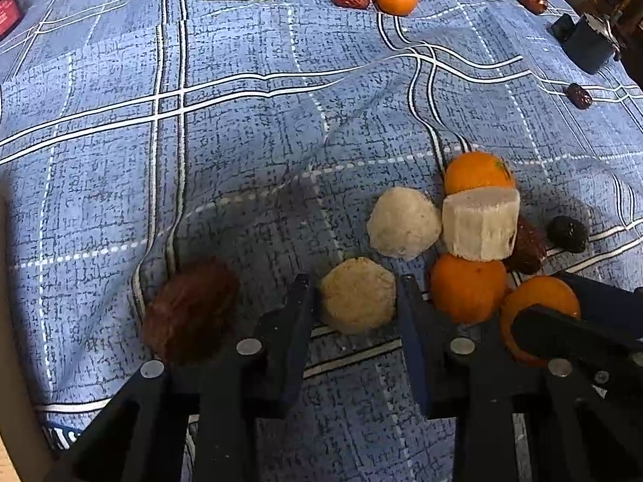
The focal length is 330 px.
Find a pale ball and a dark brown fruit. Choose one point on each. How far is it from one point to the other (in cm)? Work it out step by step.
Pale ball: pixel (404, 221), depth ≈ 12.8 cm
Dark brown fruit: pixel (192, 310), depth ≈ 9.5 cm
Gap across the image ≈ 7.9 cm
Depth gap = 12.8 - 9.5 = 3.3 cm
Total distance = √(gap across the image² + depth gap²) = √(7.9² + 3.3²) = 8.6 cm
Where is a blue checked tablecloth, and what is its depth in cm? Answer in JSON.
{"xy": [250, 79], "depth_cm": 16.7}
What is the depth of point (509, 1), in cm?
32.3
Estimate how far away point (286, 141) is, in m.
0.138
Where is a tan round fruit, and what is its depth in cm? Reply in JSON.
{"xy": [357, 308], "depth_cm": 10.9}
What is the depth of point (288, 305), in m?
0.098
